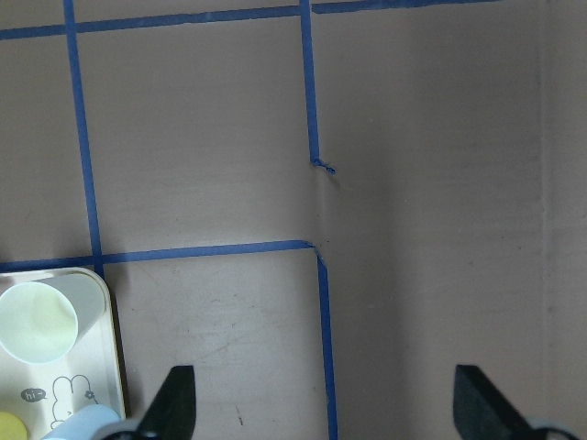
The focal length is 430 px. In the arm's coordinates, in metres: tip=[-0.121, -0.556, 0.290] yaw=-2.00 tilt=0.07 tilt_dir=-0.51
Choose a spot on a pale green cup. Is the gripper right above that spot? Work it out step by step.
Pale green cup: at (36, 322)
Where the gripper would land: (308, 262)
Gap right in the picture ≈ -0.278 m
Gap up in the picture ≈ -0.053 m
Picture right, in the arm's axes = (cos(yaw), sin(yaw)) = (cos(-2.00), sin(-2.00)) = (-0.416, -0.909)
Picture up, in the arm's axes = (-sin(yaw), cos(yaw)) = (0.909, -0.416)
Move = gap right · picture right + gap up · picture up = -0.278 · (-0.416, -0.909) + (-0.053) · (0.909, -0.416) = (0.067, 0.275) m
Goal = tip + move = (-0.121, -0.556) + (0.067, 0.275) = (-0.054, -0.281) m
Length of the move = √(0.067² + 0.275²) = 0.283 m
Lined up (within 0.02 m)? 0.283 ≥ 0.02, so no
